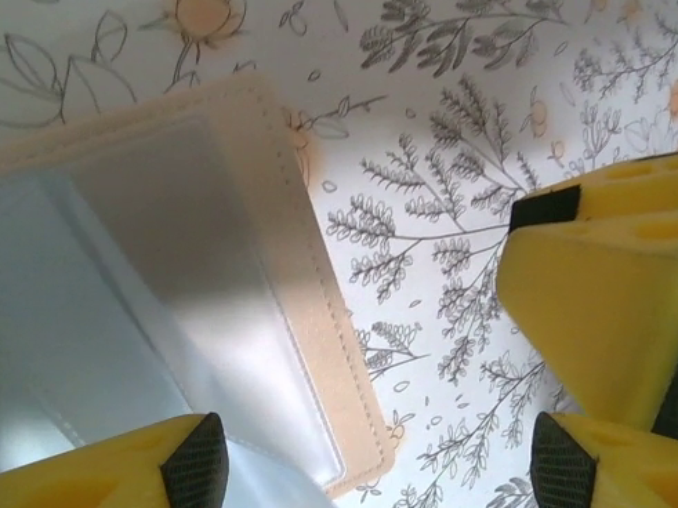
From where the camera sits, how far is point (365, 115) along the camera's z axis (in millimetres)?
155

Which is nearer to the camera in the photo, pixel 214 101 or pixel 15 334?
pixel 15 334

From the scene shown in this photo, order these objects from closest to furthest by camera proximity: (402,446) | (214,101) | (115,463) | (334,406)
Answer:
(115,463), (214,101), (334,406), (402,446)

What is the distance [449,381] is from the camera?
19.0cm

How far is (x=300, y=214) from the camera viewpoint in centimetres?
14.4

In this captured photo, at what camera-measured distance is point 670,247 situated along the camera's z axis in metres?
0.08

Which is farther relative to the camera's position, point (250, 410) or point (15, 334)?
point (250, 410)

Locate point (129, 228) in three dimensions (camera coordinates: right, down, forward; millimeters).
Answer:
(-44, -5, 114)

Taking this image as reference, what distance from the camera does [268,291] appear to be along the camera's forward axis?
140mm

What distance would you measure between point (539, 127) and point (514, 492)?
15.0 centimetres

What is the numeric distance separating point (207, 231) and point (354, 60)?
0.212 feet

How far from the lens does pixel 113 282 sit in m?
0.11

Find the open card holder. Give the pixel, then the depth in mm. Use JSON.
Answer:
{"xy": [131, 280], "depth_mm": 116}

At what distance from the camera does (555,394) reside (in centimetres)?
23.3

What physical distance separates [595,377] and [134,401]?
0.09 m

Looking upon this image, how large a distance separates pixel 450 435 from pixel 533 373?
2.04 inches

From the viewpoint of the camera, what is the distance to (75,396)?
112mm

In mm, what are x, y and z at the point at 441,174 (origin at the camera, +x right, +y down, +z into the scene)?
(34, -26, 176)
